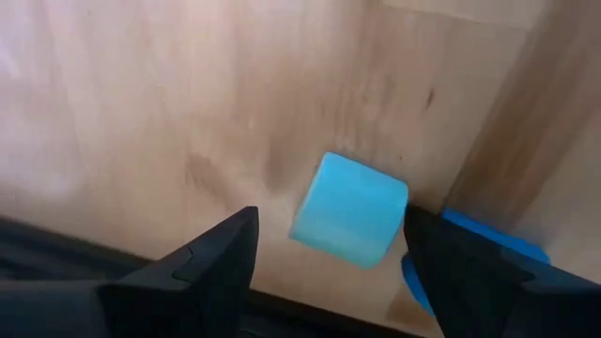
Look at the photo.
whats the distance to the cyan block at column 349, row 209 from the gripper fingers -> 2.0 centimeters.
